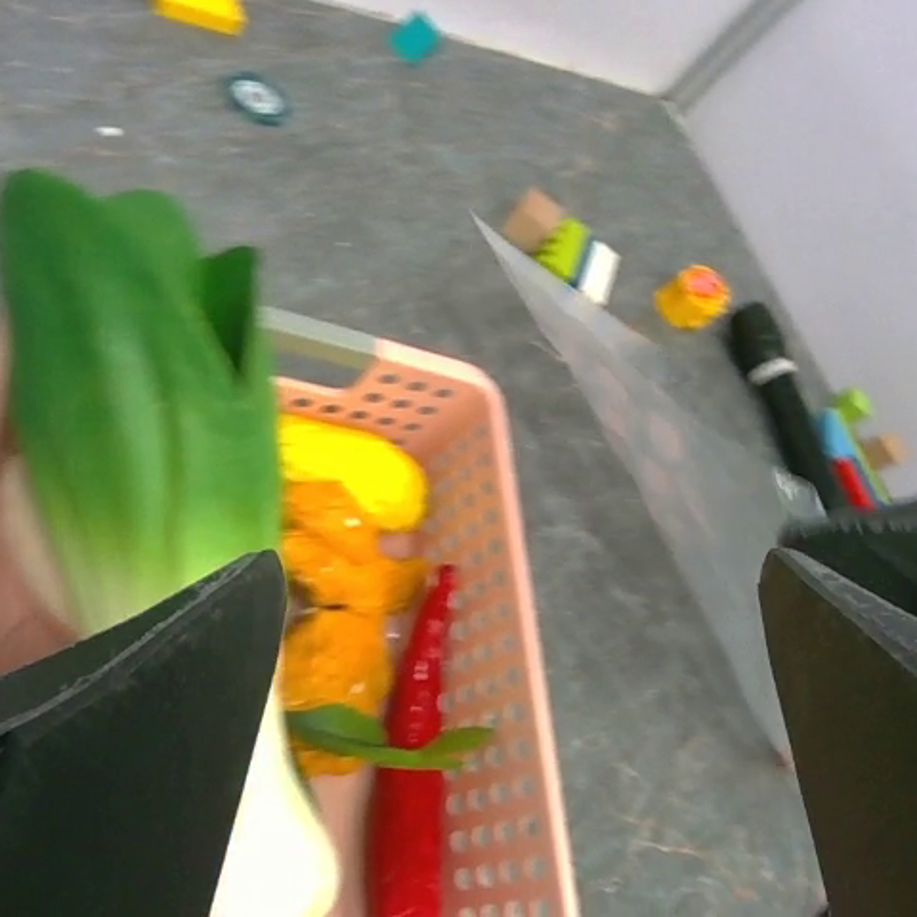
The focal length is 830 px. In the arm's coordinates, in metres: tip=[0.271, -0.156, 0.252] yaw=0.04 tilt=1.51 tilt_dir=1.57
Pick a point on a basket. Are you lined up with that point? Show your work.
Basket: at (419, 396)
Where the gripper would land if lowered vertically: (157, 811)
Gap right in the image ≈ 0.059 m
Gap up in the image ≈ 0.185 m
Image right, in the arm's axes = (cos(yaw), sin(yaw)) = (cos(0.04), sin(0.04)) = (0.999, 0.040)
Image up, in the arm's axes = (-sin(yaw), cos(yaw)) = (-0.040, 0.999)
Move = gap right * image right + gap up * image up = 0.059 * (0.999, 0.040) + 0.185 * (-0.040, 0.999) = (0.052, 0.187) m
Goal = tip + move = (0.271, -0.156) + (0.052, 0.187) = (0.323, 0.031) m
Distance to move = sqrt(0.052^2 + 0.187^2) = 0.194 m
Lined up (within 0.02 m)? 0.194 >= 0.02, so no
